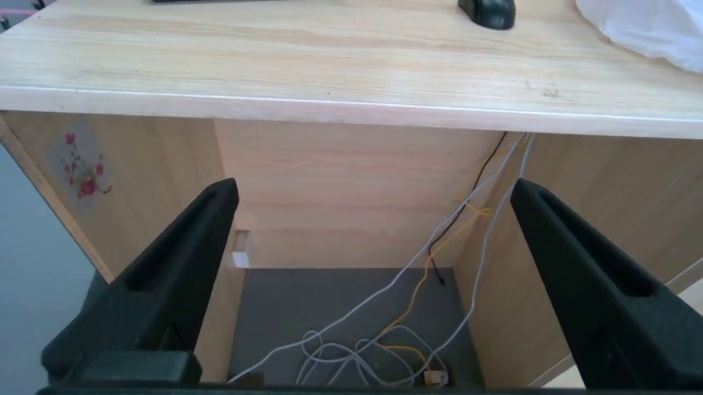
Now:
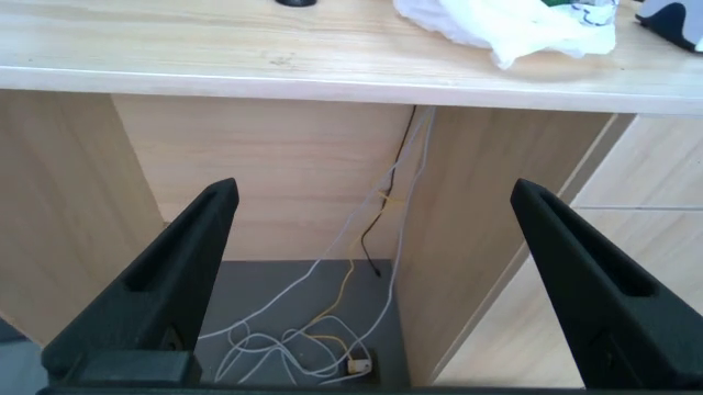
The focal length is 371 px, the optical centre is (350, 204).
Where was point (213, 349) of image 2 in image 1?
[289, 360]
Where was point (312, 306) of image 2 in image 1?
[382, 316]
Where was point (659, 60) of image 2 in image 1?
out of view
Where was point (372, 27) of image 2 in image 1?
[592, 53]
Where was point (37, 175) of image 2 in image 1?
[171, 191]
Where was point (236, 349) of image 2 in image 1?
[311, 359]
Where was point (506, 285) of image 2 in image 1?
hidden
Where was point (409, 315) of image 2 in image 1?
[485, 326]
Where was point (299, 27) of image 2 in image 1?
[526, 53]
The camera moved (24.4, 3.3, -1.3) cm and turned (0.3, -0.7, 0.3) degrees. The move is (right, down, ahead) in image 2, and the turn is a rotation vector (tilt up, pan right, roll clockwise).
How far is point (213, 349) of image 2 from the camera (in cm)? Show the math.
Same point in image 1: (289, 360)
Lens distortion: small
Corrected for the turn = (289, 360) rotated by (-0.3, 0.7, -0.3) degrees = (294, 362)
Parallax in x = 294 - 213 = 81 px
Pixels from centre = 294 - 350 = -56 px
Depth = (focal length * move right - pixels from centre * move ahead) / parallax = (371 * 24.4 - (-56) * (-1.3)) / 81 = (9052.4 - 72.8) / 81 = 8979.6 / 81 = 110.9 cm
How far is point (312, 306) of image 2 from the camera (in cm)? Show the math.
Same point in image 1: (382, 316)
Lens distortion: small
Corrected for the turn = (382, 316) rotated by (-0.3, 0.7, -0.3) degrees = (387, 318)
Parallax in x = 387 - 312 = 75 px
Pixels from centre = 387 - 350 = 37 px
Depth = (focal length * move right - pixels from centre * move ahead) / parallax = (371 * 24.4 - 37 * (-1.3)) / 75 = (9052.4 - (-48.1)) / 75 = 9100.5 / 75 = 121.3 cm
